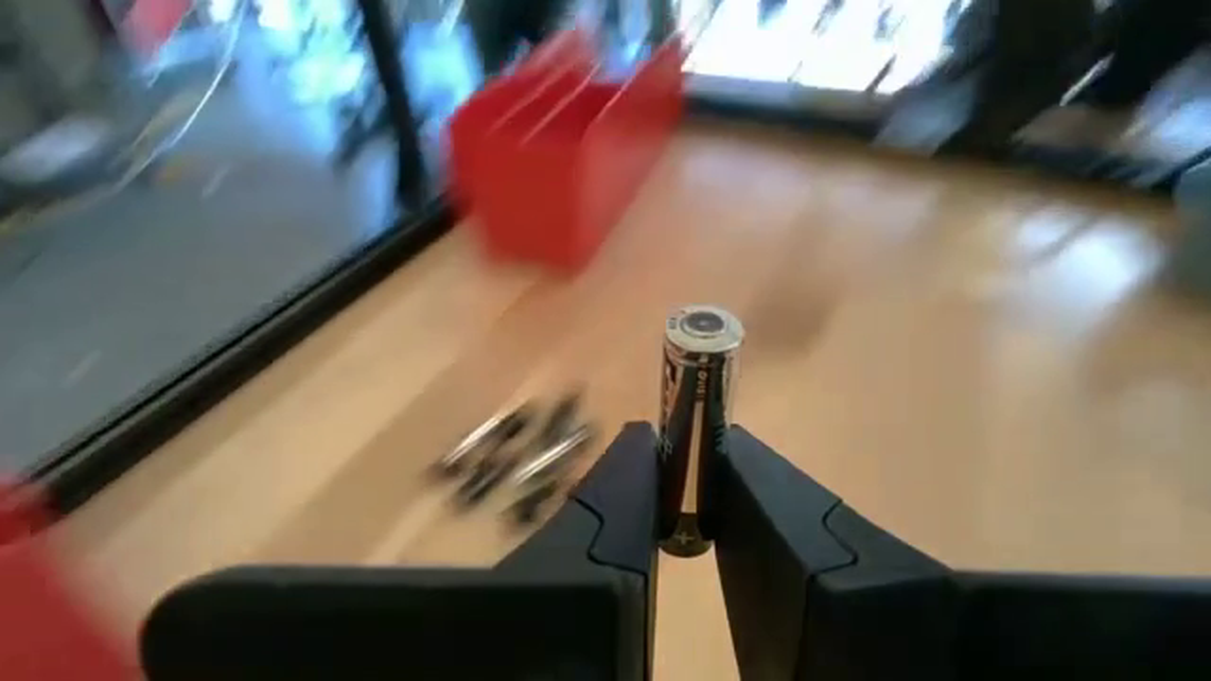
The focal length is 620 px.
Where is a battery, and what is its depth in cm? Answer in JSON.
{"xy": [704, 331], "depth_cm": 8.6}
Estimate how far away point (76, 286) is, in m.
2.039
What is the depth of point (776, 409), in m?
0.334
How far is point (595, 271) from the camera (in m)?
0.442
